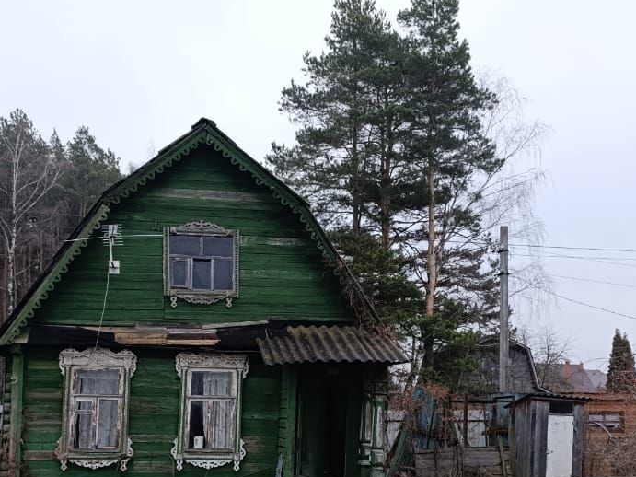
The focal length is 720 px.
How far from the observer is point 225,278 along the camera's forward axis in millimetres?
12583

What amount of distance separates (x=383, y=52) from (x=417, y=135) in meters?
3.41

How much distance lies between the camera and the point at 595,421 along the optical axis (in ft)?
65.2

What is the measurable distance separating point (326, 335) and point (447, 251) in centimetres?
1369

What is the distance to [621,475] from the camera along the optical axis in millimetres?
15310

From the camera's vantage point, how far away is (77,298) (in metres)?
12.0

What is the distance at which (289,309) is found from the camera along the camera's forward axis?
12.7 metres

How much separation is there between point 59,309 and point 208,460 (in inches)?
141

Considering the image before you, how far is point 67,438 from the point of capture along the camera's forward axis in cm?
1160

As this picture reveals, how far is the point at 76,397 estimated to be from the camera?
38.6 ft

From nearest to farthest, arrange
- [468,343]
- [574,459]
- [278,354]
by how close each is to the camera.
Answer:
[278,354]
[574,459]
[468,343]

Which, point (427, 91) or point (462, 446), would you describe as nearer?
point (462, 446)

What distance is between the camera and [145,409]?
12.0m

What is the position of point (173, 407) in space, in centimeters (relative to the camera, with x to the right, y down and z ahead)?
(-247, 288, 1209)

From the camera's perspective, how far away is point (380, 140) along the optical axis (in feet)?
83.2

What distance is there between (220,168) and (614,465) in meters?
9.95

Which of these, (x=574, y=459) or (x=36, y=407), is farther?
(x=574, y=459)

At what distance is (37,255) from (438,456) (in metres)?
24.2

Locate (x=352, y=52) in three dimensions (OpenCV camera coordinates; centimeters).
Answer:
(120, -668, 2614)

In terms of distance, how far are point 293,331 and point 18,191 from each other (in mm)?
23165

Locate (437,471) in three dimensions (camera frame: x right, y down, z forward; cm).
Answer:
(280, 547, 1699)

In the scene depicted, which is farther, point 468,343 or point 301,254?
point 468,343

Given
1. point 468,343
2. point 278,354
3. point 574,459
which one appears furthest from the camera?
point 468,343
